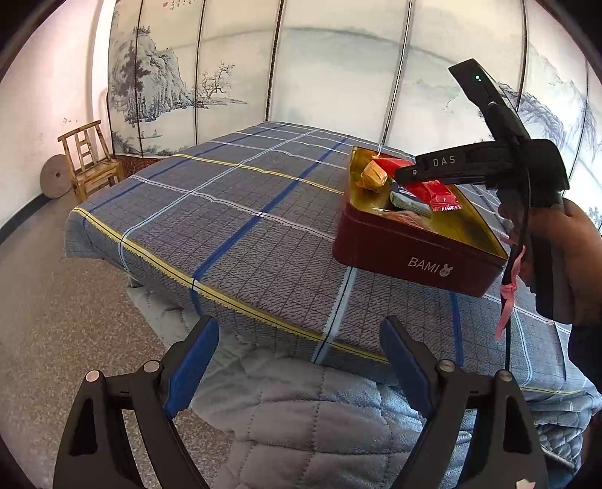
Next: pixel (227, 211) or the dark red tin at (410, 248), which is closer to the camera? The dark red tin at (410, 248)
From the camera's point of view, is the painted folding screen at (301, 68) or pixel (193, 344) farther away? The painted folding screen at (301, 68)
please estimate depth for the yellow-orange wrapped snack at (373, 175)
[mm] 302 millimetres
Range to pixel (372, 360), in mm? 142 millimetres
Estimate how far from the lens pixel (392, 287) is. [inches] 7 inches
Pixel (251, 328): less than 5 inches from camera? No
